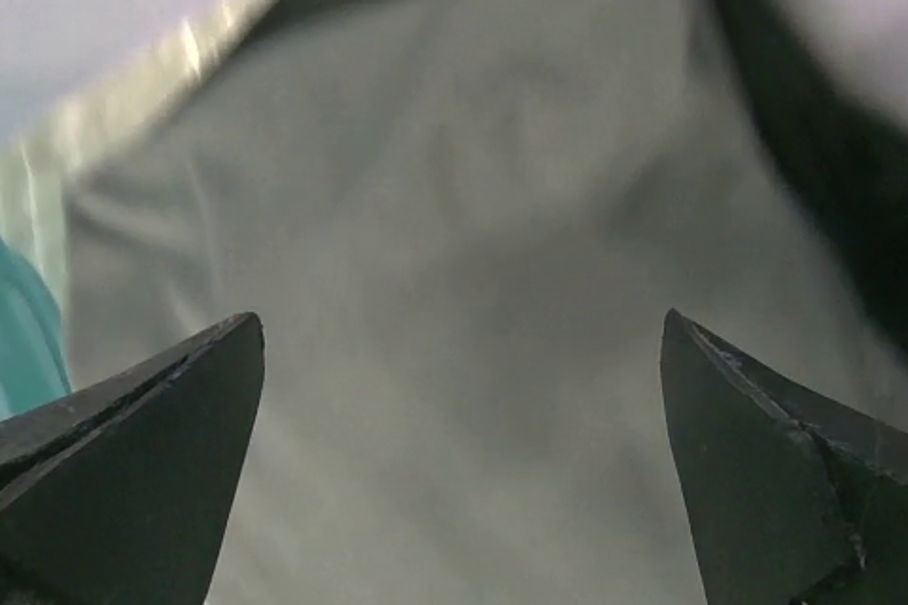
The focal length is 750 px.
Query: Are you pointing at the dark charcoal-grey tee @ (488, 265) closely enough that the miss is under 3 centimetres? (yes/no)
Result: No
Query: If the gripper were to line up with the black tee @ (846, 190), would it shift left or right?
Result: right
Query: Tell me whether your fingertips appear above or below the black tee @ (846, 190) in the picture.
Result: Below
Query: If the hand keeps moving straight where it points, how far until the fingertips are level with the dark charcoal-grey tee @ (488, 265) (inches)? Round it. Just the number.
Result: 2
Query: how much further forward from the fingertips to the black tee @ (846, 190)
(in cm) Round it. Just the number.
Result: 6
